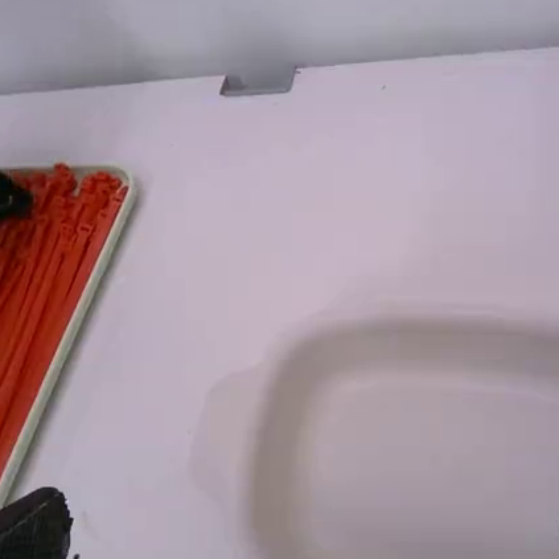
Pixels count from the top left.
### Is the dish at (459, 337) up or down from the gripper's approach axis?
The gripper should go down.

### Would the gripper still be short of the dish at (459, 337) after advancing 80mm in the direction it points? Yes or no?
Yes.

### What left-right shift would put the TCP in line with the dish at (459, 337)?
Approximately 7.1cm to the right.

